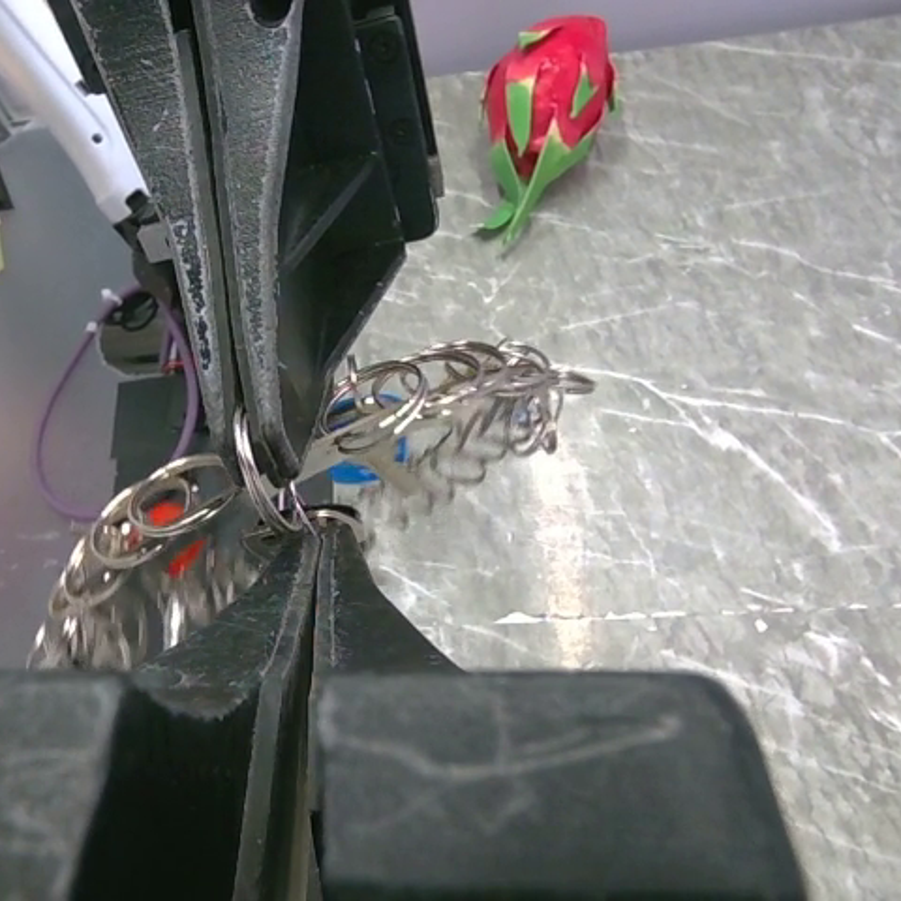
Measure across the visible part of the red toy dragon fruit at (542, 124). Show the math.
Actual size: about 9.5 cm
Edge pixels: (488, 79), (583, 158)
Size in pixels = sqrt((583 - 488)^2 + (158 - 79)^2) = 124 px
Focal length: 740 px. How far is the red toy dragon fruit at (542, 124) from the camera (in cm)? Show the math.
Distance = focal length * actual size / size in pixels = 740 * 9.5 / 124 = 56.7 cm
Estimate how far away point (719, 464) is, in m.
0.476
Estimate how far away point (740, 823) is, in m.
0.030
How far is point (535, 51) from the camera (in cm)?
53.8
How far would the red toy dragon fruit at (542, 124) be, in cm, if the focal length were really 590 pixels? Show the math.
Distance = focal length * actual size / size in pixels = 590 * 9.5 / 124 = 45.2 cm
